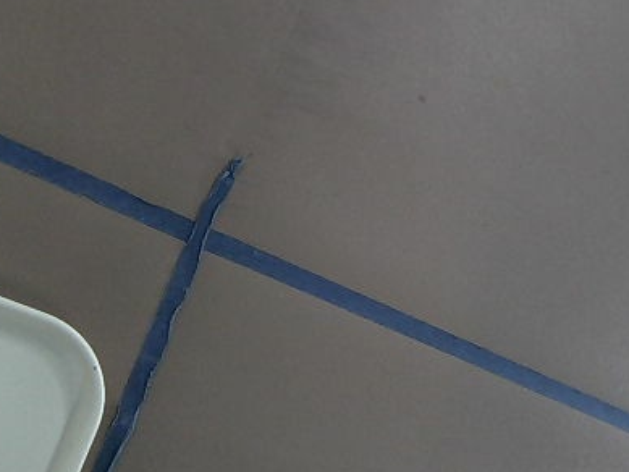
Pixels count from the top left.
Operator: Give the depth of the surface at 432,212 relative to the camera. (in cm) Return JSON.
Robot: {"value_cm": 37.6}
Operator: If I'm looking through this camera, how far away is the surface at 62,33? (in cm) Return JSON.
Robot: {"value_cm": 31.9}
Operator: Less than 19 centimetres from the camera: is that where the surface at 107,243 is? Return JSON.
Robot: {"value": false}
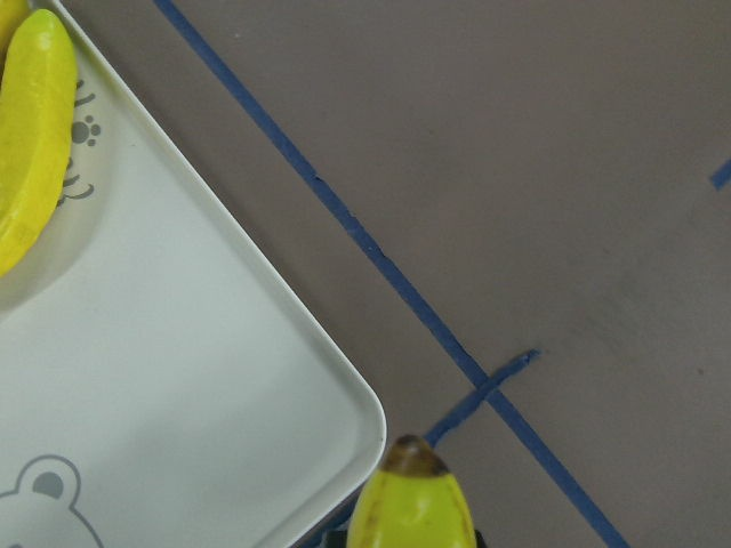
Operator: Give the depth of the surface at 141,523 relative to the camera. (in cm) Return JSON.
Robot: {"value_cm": 29.4}
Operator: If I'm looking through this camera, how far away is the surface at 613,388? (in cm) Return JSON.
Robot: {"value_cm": 32.5}
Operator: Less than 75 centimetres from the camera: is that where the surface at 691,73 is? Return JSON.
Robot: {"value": true}
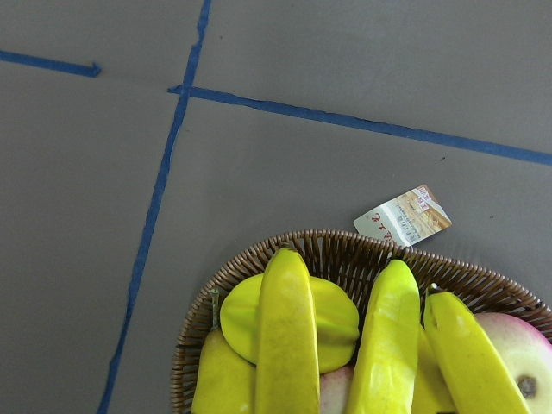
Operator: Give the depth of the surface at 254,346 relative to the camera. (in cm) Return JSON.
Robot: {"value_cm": 28.1}
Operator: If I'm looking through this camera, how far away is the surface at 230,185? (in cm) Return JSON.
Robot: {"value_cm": 36.4}
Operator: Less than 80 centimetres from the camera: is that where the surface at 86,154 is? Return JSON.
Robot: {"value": true}
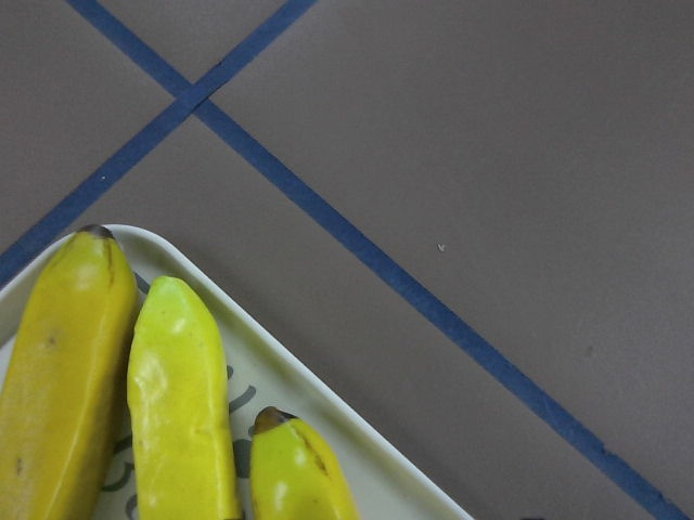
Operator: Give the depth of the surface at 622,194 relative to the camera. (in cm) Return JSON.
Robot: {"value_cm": 23.7}
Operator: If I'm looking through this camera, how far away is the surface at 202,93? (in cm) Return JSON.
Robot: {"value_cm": 22.7}
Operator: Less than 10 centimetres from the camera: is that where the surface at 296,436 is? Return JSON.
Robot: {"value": false}
